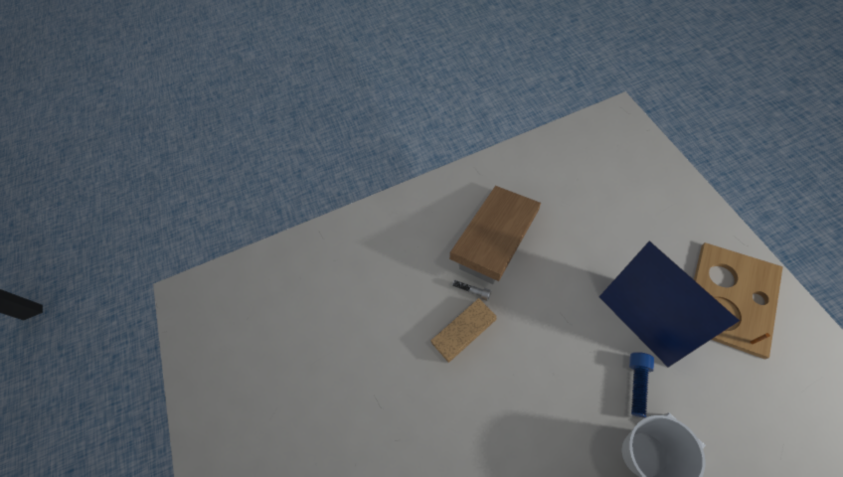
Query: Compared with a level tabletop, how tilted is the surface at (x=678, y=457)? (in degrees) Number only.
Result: 81
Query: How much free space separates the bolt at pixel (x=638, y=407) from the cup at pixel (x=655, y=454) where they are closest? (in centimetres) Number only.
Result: 1.3
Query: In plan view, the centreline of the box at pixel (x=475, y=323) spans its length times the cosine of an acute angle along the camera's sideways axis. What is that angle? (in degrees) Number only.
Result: 40
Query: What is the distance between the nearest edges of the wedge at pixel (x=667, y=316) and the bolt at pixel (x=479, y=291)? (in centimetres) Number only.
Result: 16.7
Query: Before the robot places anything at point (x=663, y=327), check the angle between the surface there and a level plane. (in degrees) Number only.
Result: 72
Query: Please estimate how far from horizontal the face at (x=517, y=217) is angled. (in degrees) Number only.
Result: 14
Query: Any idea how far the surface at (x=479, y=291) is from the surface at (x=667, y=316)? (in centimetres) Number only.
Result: 26.4
